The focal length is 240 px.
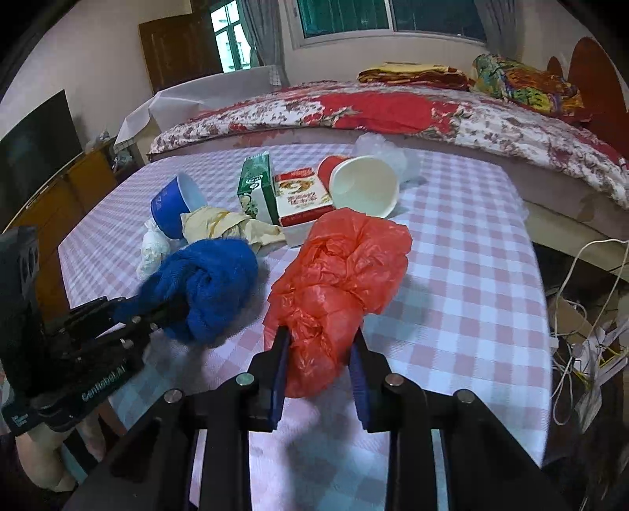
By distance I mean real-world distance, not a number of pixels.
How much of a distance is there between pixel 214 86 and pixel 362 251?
1.493 meters

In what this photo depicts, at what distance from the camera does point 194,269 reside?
6.38 inches

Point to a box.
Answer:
(582, 326)

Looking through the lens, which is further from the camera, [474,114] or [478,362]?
[474,114]

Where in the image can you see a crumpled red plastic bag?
(338, 275)

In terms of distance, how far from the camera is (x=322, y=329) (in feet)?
0.335

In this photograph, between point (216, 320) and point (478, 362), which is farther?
point (216, 320)

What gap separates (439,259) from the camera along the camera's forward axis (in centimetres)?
18.6

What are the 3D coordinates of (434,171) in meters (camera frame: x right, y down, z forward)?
(0.169, -0.145, 0.300)

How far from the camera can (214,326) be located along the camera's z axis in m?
0.160

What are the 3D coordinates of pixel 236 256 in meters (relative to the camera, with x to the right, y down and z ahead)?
(-0.064, -0.011, 0.182)

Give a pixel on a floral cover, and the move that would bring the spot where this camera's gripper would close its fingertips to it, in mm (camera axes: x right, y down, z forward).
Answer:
(393,106), offset (150, -365, 254)

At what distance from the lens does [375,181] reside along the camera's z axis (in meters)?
0.211

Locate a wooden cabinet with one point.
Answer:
(58,197)

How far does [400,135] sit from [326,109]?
176mm

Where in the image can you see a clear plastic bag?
(381,151)

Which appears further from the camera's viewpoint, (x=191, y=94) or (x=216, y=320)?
(x=191, y=94)

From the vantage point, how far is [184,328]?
0.512ft

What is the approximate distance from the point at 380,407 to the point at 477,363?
98mm

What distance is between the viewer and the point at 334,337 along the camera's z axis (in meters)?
0.098

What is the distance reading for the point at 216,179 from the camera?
0.420 meters

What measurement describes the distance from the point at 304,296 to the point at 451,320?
0.353ft
